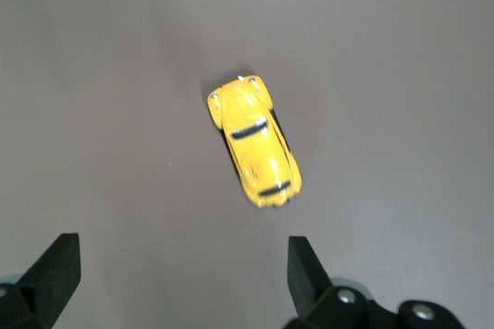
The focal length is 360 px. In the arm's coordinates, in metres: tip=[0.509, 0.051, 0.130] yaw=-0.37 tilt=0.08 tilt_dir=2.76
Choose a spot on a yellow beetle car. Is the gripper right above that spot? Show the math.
Yellow beetle car: pixel (239, 105)
Spot straight below the gripper: (208, 167)
Error right in the image ≈ 0.025 m
Error up in the image ≈ 0.055 m
Image right, in the arm's axes = (cos(yaw), sin(yaw)) = (cos(-0.37), sin(-0.37)) = (0.932, -0.362)
Image up, in the arm's axes = (-sin(yaw), cos(yaw)) = (0.362, 0.932)
Move = error right × image right + error up × image up = 0.025 × (0.932, -0.362) + 0.055 × (0.362, 0.932) = (0.043, 0.042) m
Target = tip + move = (0.509, 0.051) + (0.043, 0.042) = (0.552, 0.093) m
Length of the move = √(0.043² + 0.042²) = 0.060 m
Lined up (within 0.02 m)? 0.060 ≥ 0.02, so no
